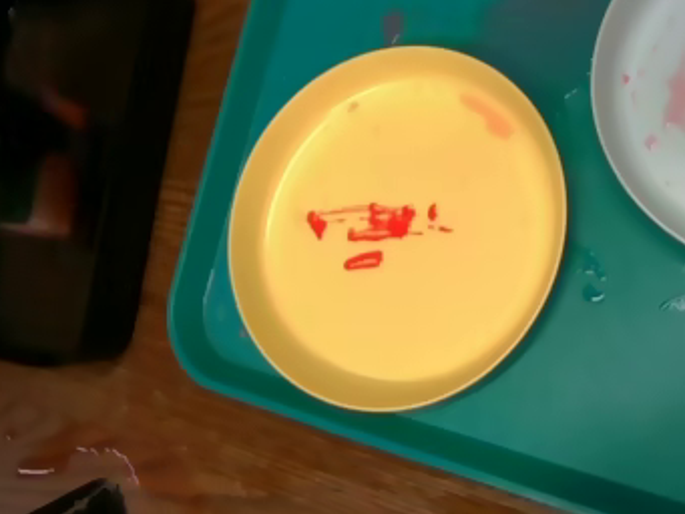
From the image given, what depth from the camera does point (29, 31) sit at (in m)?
0.53

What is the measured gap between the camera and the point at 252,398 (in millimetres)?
356

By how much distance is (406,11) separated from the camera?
37.3cm

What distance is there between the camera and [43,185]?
0.46 metres

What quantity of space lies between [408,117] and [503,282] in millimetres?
107

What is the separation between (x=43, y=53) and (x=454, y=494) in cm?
43.3

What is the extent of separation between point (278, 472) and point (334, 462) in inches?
1.38

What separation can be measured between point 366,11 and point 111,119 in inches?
7.67

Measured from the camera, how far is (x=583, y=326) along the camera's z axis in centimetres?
29.0

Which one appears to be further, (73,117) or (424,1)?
(73,117)

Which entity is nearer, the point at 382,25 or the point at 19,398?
the point at 382,25

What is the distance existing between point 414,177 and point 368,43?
3.59 inches

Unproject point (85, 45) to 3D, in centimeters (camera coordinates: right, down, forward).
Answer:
(-17.9, -15.0, 49.6)

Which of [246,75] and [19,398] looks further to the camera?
[19,398]

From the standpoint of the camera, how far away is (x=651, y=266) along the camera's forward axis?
0.28 metres

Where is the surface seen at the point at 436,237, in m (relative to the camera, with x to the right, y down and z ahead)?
(0.049, -0.010, 0.333)

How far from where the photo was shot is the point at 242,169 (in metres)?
0.41

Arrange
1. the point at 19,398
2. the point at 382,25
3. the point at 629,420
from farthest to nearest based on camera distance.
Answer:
the point at 19,398 > the point at 382,25 > the point at 629,420

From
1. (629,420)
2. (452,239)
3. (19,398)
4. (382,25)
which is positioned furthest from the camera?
(19,398)

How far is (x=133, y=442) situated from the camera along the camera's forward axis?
41.1cm

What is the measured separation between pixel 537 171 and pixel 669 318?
0.307 feet

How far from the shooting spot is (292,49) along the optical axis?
1.336 feet

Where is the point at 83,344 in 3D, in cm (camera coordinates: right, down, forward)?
(-14.6, 5.1, 39.7)
